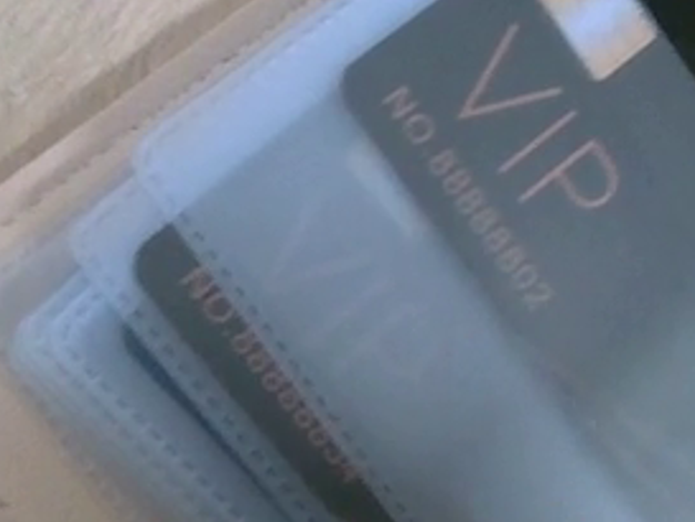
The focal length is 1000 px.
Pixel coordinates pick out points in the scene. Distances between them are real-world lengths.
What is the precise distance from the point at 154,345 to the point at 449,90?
38mm

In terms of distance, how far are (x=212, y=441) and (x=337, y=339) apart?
0.016 m

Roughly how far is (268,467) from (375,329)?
1.7 centimetres

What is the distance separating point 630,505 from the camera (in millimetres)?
103

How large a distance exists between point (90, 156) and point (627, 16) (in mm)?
56

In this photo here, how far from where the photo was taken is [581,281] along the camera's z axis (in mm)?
101

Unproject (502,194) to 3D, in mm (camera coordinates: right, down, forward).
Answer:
(15, -7, 99)

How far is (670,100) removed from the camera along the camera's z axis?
0.334ft

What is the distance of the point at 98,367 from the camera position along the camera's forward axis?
0.099 metres

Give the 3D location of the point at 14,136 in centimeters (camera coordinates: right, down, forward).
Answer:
(-3.4, -1.3, 9.9)

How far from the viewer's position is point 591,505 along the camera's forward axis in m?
0.102

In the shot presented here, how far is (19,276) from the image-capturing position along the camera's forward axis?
0.099 meters

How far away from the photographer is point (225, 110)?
0.096 metres

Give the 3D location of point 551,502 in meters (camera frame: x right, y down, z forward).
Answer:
(0.021, 0.024, 0.102)

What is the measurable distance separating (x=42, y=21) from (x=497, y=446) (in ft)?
0.206

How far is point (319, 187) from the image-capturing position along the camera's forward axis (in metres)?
0.097

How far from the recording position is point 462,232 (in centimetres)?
9.9

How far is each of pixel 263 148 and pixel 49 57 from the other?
2.4 cm
